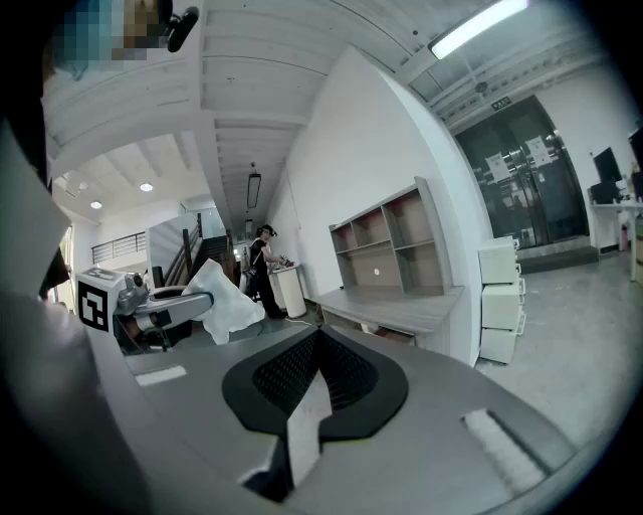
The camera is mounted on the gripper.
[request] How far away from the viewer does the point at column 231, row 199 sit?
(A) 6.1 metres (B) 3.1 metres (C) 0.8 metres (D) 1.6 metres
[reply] (B)
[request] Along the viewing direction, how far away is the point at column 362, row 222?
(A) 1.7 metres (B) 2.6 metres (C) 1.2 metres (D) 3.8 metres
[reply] (C)
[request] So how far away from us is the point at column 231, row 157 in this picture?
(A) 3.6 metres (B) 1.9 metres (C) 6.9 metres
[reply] (B)
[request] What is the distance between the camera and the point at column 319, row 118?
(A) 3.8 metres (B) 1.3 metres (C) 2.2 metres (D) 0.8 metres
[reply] (B)
